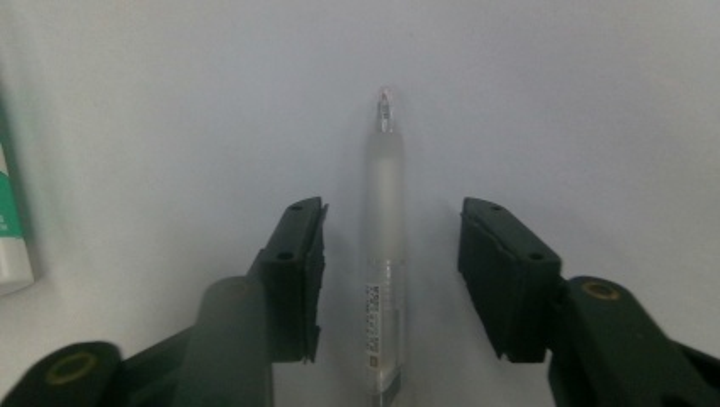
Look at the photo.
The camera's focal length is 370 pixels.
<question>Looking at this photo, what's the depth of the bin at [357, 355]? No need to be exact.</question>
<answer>no bin in this image</answer>
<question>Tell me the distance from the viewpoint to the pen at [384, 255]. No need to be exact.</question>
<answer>about 11 cm</answer>
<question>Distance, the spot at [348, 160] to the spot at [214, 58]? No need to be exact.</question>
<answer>about 6 cm</answer>
